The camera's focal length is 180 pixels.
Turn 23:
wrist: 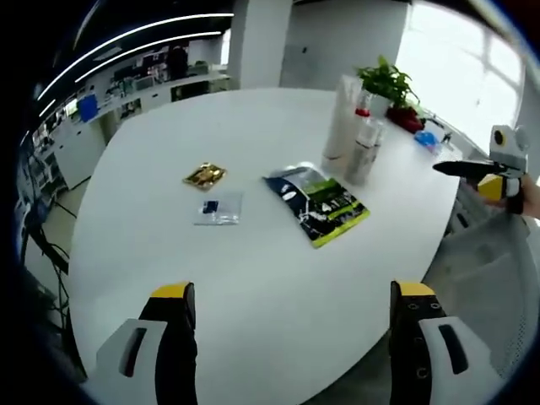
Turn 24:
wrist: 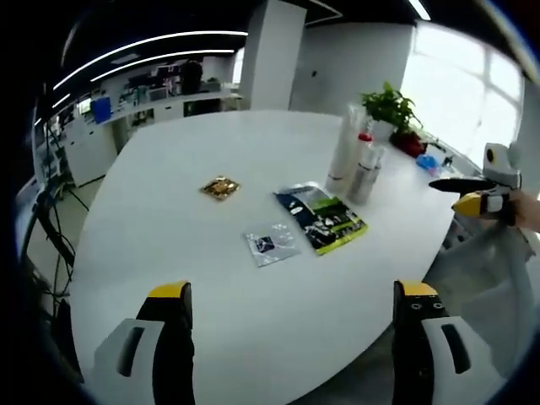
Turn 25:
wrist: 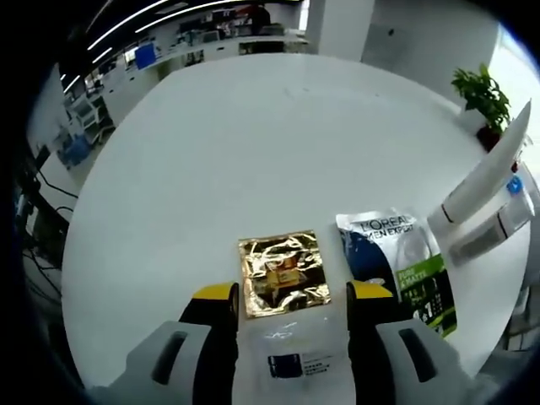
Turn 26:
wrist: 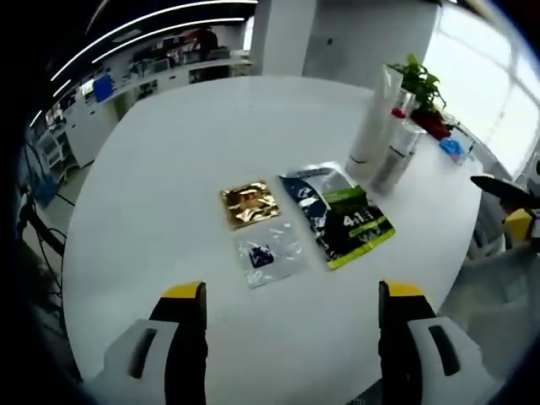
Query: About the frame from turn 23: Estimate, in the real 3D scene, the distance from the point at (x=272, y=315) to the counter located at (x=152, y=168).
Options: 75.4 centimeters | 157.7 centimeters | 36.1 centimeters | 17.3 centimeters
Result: 36.1 centimeters
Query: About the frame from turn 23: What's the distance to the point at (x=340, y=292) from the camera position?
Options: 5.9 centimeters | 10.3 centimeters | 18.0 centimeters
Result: 18.0 centimeters
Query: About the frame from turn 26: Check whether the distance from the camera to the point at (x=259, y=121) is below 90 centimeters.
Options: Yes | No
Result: Yes
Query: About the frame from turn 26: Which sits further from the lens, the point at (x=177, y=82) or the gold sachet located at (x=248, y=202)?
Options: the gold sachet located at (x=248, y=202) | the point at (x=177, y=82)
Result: the point at (x=177, y=82)
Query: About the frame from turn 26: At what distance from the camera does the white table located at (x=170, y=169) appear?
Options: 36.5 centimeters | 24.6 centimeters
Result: 24.6 centimeters
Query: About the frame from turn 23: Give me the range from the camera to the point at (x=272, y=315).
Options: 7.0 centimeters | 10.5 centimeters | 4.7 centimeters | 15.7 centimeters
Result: 15.7 centimeters
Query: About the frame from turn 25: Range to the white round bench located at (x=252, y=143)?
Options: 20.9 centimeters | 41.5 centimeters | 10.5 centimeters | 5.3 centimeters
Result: 20.9 centimeters
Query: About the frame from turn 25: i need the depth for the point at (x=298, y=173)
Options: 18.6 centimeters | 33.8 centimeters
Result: 18.6 centimeters
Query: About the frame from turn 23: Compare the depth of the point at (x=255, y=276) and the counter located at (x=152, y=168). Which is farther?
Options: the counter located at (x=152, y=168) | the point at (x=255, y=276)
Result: the counter located at (x=152, y=168)
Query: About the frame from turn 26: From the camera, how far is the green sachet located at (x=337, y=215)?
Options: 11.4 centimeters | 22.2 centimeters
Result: 22.2 centimeters
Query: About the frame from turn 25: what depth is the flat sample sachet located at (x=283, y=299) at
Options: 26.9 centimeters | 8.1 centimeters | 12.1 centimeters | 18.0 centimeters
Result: 12.1 centimeters
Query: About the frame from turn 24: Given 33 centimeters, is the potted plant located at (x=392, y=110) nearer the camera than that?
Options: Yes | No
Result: No
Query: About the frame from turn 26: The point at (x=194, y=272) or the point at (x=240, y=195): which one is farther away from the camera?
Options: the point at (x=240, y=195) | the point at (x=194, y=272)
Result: the point at (x=240, y=195)
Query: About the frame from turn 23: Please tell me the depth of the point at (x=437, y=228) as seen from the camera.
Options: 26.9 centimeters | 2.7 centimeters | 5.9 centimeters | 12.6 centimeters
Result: 26.9 centimeters
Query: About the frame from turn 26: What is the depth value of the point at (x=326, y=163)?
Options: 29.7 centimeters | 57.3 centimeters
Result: 29.7 centimeters
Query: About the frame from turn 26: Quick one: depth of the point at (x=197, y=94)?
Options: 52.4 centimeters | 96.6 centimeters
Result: 52.4 centimeters
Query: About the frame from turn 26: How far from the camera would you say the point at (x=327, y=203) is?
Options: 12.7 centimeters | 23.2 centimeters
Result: 23.2 centimeters
